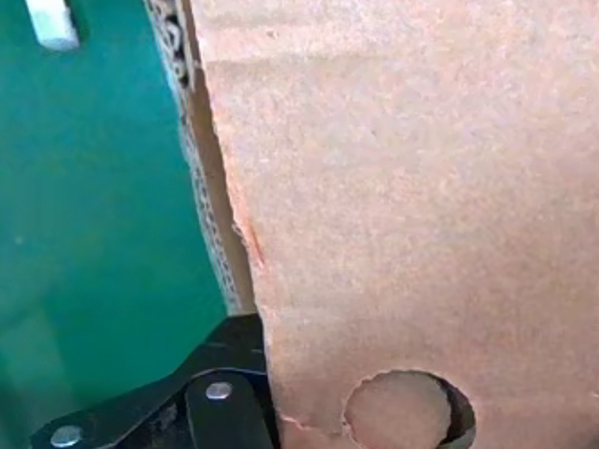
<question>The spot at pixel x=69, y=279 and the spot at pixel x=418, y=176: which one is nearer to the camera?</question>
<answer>spot at pixel x=418, y=176</answer>
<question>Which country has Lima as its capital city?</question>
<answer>Lima is the capital of Peru.</answer>
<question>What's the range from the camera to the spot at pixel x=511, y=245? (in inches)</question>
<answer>4.2</answer>
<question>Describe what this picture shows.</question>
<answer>A close-up of brown cardboard with a round cut-out over a green surface, with part of a black gripper at the bottom left.</answer>
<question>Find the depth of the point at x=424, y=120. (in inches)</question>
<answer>4.0</answer>
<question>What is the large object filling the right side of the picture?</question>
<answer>A piece of cardboard</answer>
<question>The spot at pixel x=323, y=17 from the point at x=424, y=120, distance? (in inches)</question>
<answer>0.7</answer>
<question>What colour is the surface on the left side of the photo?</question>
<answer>The surface is green.</answer>
